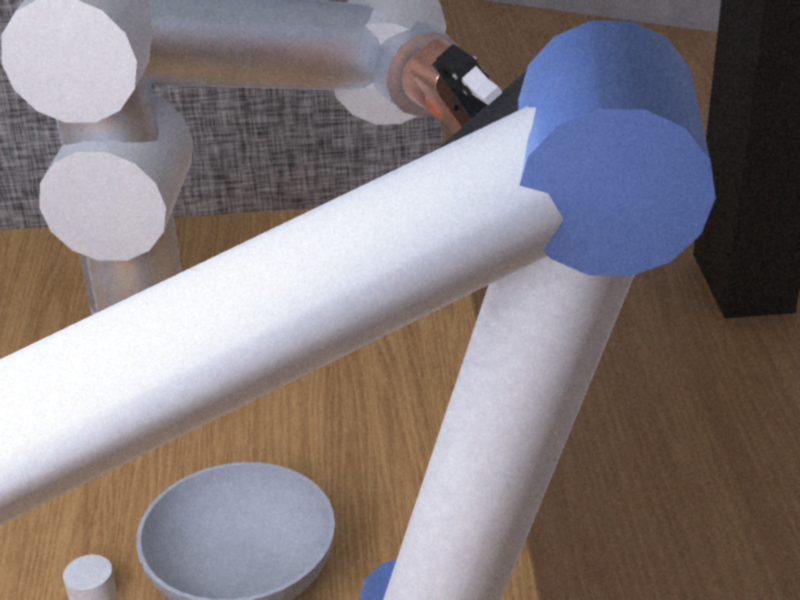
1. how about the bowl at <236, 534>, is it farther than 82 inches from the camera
no
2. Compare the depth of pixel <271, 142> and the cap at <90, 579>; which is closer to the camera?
the cap at <90, 579>
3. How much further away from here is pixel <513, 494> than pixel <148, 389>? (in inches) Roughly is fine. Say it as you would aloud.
five inches
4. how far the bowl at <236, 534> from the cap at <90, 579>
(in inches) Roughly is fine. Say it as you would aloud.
four inches
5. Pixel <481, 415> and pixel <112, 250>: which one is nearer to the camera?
pixel <481, 415>
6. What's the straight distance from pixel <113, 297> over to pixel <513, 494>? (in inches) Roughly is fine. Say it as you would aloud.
nineteen inches
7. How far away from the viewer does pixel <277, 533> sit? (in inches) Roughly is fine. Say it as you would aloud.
thirty-seven inches
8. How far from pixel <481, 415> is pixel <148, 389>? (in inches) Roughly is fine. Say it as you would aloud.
six inches
